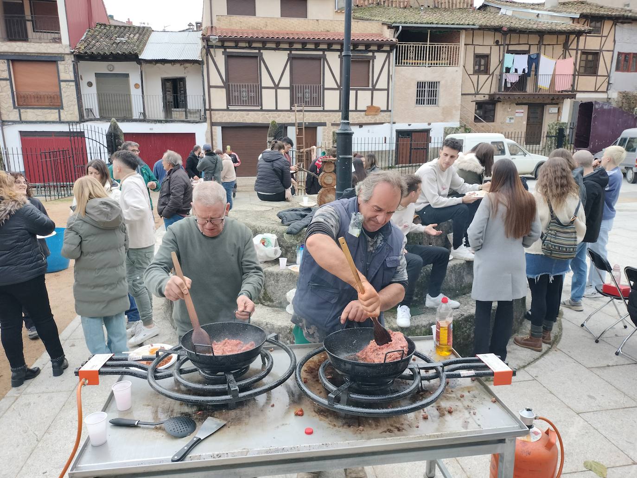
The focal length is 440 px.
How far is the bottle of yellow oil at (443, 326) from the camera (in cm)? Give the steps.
Edge pixels: (444, 296), (443, 356)
Physical size ≈ 35.9 cm
Size in the image = √((444 − 443)² + (356 − 296)²) = 60 px
Distance = focal length × physical size ÷ size in the image = 440 × 35.9 ÷ 60 = 263.3 cm
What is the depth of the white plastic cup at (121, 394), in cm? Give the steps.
Edge pixels: (121, 380), (121, 411)
Physical size ≈ 14.5 cm
Size in the image = 411 − 380 = 31 px
Distance = focal length × physical size ÷ size in the image = 440 × 14.5 ÷ 31 = 205.8 cm
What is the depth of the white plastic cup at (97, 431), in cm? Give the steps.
Edge pixels: (96, 411), (95, 446)
Physical size ≈ 14.1 cm
Size in the image = √((96 − 95)² + (446 − 411)²) = 35 px
Distance = focal length × physical size ÷ size in the image = 440 × 14.1 ÷ 35 = 177.3 cm
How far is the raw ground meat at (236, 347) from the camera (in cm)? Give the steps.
Edge pixels: (212, 348), (255, 343)
Physical size ≈ 21.8 cm
Size in the image = √((255 − 212)² + (348 − 343)²) = 43 px
Distance = focal length × physical size ÷ size in the image = 440 × 21.8 ÷ 43 = 223.1 cm
